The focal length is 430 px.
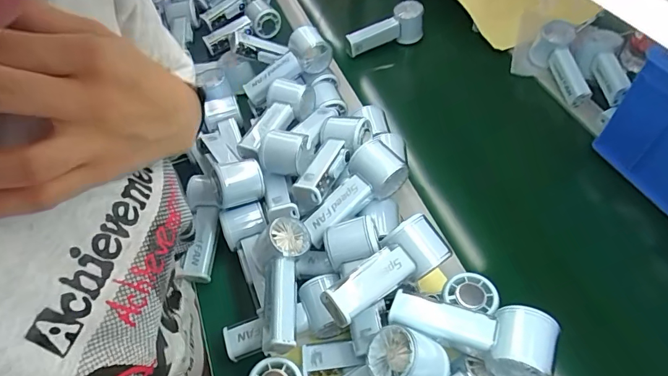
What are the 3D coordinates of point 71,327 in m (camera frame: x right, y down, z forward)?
(-0.125, 0.066, 0.194)

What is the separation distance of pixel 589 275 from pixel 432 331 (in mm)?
408

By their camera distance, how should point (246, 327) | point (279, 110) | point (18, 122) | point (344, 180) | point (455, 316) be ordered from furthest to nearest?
point (279, 110) → point (344, 180) → point (246, 327) → point (455, 316) → point (18, 122)

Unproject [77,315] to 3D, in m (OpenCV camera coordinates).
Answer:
(-0.124, 0.061, 0.197)

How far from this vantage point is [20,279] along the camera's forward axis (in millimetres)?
180

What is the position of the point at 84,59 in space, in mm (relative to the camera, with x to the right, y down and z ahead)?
(-104, -53, 175)

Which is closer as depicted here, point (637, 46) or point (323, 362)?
point (323, 362)

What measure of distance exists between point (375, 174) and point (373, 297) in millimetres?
157

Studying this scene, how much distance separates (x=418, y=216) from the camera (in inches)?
18.67

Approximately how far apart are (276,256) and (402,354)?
0.180 m

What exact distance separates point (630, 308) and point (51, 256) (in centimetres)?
74.3

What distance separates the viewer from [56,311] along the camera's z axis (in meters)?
0.189

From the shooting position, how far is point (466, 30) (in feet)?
3.117

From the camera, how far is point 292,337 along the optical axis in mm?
446

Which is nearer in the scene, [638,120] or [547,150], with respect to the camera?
[638,120]

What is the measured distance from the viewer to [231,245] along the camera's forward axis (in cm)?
55.4

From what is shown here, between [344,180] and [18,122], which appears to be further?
[344,180]

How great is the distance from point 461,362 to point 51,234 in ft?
1.272

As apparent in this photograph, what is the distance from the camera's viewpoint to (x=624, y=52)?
30.42 inches

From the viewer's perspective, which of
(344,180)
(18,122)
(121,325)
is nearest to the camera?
(18,122)

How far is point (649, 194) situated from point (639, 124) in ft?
0.321

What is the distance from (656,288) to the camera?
2.022ft

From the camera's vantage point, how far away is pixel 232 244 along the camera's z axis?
554mm
